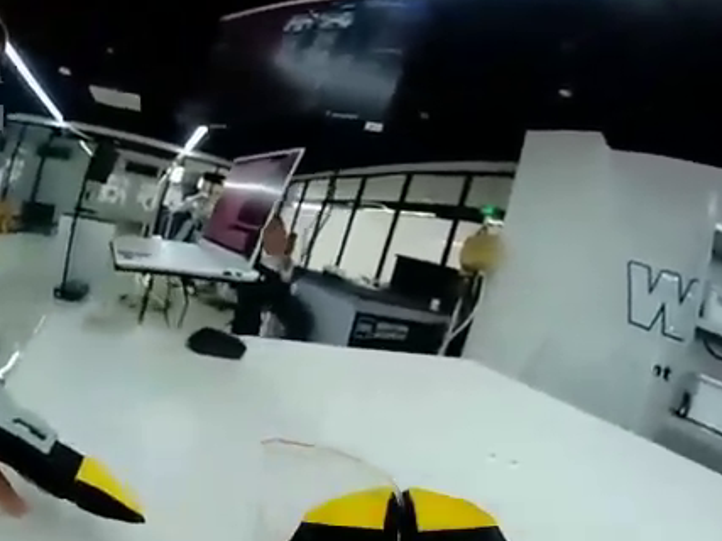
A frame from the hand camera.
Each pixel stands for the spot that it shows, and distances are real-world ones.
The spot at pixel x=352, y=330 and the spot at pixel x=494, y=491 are 6.5 ft apart.
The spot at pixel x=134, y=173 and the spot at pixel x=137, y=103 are 3.8 ft apart.
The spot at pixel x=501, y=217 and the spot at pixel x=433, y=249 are 2.9 ft apart.
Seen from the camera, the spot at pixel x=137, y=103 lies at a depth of 13.0 ft.
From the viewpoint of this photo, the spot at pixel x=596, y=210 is 7.6 ft away.
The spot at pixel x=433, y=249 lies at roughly 13.5 ft from the camera.
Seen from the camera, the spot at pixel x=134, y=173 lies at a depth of 15.4 ft.
